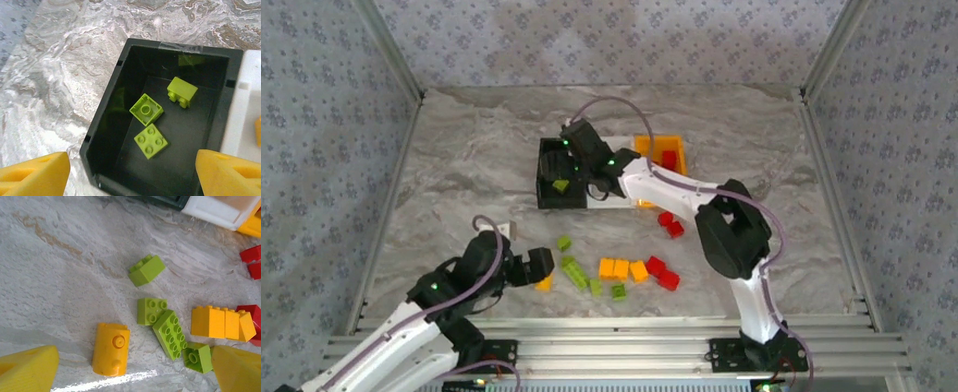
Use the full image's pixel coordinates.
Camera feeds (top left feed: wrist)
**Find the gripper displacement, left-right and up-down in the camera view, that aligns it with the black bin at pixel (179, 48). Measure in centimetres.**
Right by 4.9 centimetres, then up by 4.9 centimetres.

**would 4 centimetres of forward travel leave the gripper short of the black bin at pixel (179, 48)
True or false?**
True.

